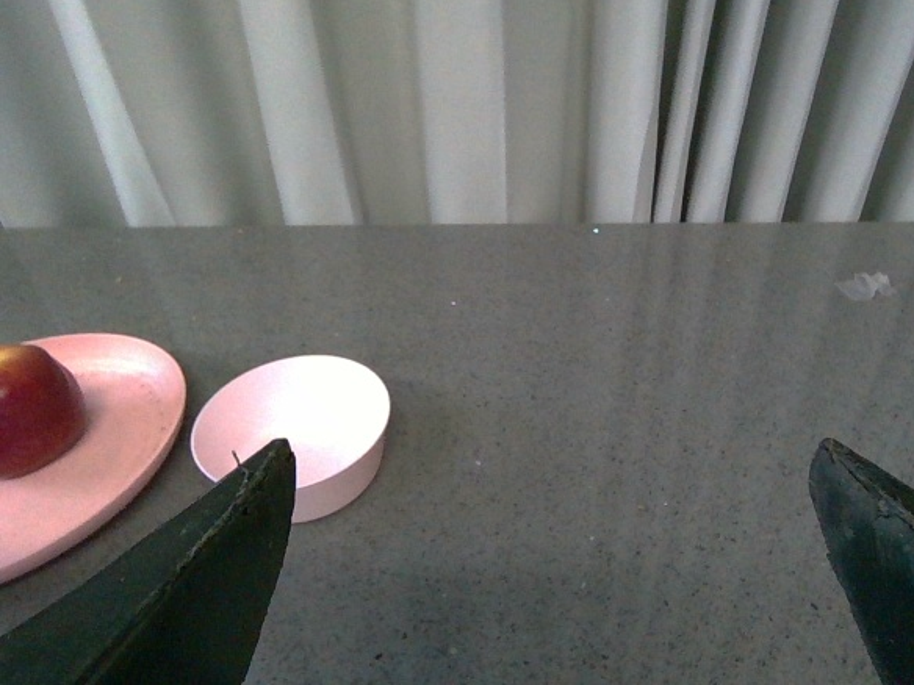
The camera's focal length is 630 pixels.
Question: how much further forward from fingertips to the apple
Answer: Approx. 23.6 cm

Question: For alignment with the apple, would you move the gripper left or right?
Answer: Left

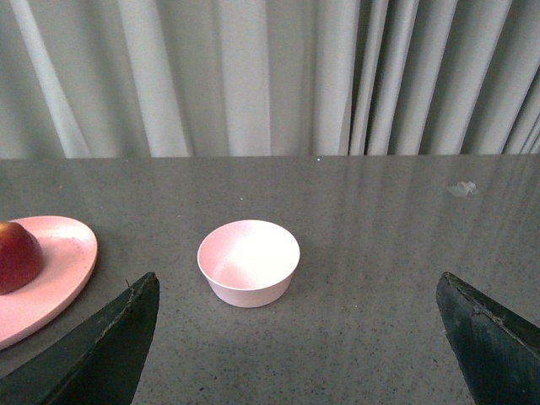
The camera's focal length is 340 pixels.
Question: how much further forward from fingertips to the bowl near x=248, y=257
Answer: Approx. 28.7 cm

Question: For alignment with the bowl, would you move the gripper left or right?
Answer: Left

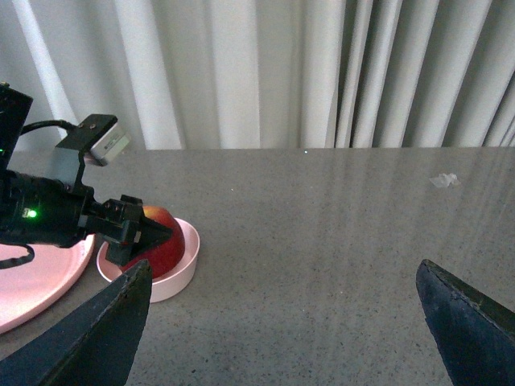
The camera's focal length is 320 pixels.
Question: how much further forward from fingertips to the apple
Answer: Approx. 21.4 cm

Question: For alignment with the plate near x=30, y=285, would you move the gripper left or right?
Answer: Left

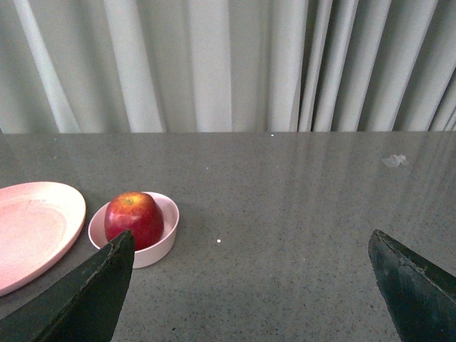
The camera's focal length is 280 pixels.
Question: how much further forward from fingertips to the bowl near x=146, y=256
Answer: Approx. 18.5 cm

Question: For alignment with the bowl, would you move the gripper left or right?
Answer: Left

